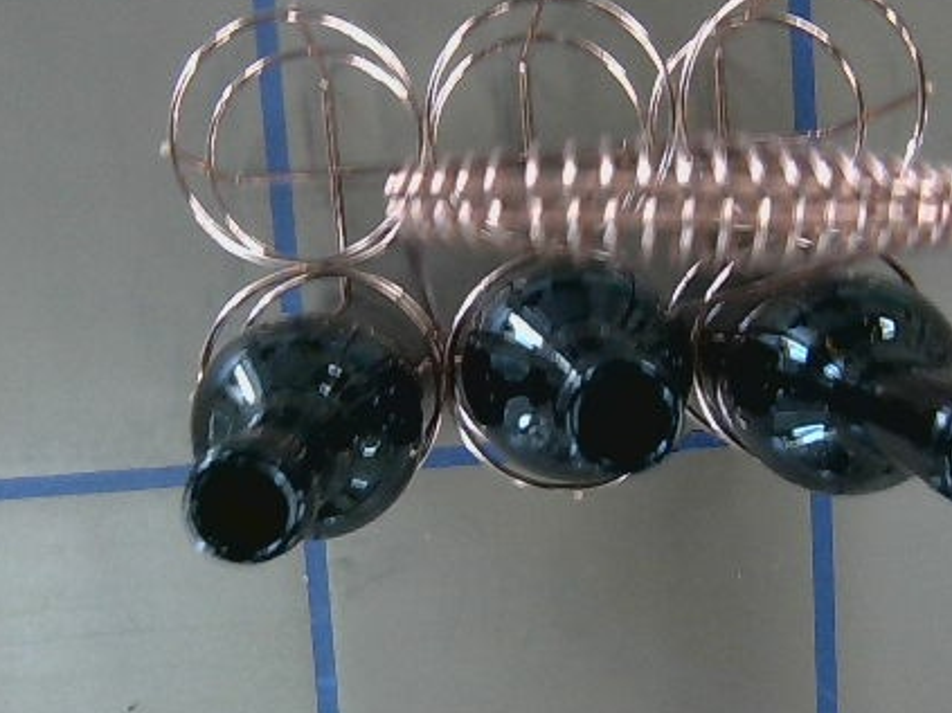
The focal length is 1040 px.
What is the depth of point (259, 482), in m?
0.23
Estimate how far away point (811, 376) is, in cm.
31.5
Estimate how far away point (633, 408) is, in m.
0.23
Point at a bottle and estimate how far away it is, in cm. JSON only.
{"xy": [833, 374], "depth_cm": 30.7}
